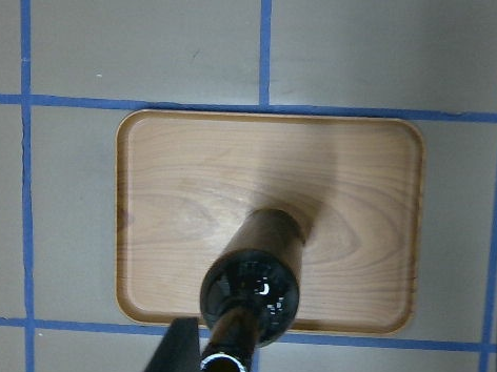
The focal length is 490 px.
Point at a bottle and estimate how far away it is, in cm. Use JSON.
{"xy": [249, 301], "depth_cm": 32.7}
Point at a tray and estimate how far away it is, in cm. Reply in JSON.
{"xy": [195, 171], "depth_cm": 50.1}
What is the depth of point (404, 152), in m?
0.49
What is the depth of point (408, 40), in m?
0.48
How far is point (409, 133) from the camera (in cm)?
49.1
